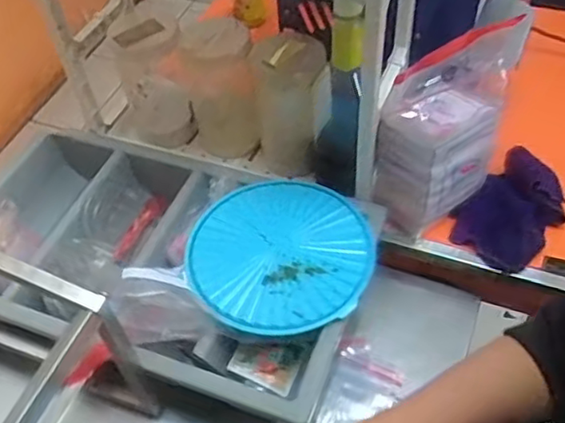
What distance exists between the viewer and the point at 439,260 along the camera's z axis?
0.77 metres

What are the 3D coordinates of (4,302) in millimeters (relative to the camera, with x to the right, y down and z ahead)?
(-309, 101, 711)

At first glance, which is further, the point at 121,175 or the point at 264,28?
the point at 264,28

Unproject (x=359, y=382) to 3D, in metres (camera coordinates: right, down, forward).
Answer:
(0.087, 0.194, 0.712)

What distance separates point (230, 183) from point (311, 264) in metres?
0.17

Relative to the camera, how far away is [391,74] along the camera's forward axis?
75.2 cm

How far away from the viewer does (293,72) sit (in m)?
0.72

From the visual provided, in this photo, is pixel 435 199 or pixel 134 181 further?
pixel 134 181

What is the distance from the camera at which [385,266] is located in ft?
2.68

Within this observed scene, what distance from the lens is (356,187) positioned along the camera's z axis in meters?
0.79

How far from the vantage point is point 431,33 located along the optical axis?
1138mm

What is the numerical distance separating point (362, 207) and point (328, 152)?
0.10m

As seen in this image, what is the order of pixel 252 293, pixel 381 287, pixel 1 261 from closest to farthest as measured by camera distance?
pixel 1 261 → pixel 252 293 → pixel 381 287

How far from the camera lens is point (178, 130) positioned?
2.912ft

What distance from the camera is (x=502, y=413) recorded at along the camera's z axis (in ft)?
1.34

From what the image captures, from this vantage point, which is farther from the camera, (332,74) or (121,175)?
(121,175)

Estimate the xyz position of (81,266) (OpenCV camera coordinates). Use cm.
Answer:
(-22.4, 6.2, 71.1)

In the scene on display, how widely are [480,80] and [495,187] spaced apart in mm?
139

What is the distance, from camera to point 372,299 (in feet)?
2.59

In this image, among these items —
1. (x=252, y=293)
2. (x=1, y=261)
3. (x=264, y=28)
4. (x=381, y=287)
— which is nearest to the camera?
(x=1, y=261)

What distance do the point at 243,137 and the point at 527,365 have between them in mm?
604

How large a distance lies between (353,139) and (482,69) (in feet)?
0.55

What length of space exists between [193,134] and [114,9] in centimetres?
20.6
